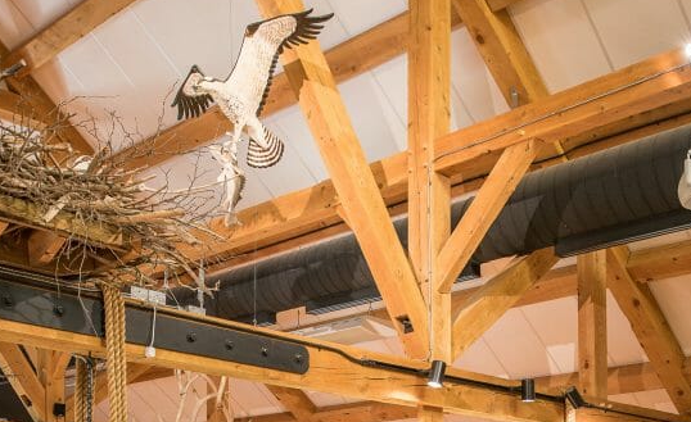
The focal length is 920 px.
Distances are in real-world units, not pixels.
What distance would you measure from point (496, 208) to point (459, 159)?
0.34m

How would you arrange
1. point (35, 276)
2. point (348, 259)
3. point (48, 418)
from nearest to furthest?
point (35, 276) < point (348, 259) < point (48, 418)

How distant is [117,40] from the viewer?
20.9ft

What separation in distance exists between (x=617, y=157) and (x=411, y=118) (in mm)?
1043

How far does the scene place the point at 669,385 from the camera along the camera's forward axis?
6726mm

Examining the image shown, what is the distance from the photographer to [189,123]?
6.62 meters

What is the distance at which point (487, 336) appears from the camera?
7269 mm

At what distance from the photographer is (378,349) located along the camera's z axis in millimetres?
7908

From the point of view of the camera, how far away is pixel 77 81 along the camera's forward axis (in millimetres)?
6787

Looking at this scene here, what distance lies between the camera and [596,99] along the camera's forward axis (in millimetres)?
4023

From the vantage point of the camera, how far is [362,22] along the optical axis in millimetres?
5664

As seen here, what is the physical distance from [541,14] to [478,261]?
1.41m

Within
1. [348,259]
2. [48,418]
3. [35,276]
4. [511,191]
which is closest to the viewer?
[35,276]

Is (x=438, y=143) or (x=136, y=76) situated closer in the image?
(x=438, y=143)

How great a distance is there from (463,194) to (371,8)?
56.3 inches

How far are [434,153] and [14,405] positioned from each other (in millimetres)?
7016

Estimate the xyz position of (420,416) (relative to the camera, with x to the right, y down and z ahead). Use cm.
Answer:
(38, 105, 470)

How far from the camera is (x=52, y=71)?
680 cm

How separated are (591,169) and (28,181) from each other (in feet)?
9.69

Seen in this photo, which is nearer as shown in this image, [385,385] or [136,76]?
[385,385]

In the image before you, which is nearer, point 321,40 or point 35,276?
point 35,276

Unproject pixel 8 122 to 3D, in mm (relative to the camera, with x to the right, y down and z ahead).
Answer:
(-2612, -686, 7062)

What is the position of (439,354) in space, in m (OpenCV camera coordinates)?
(0.46, 0.71, 4.53)
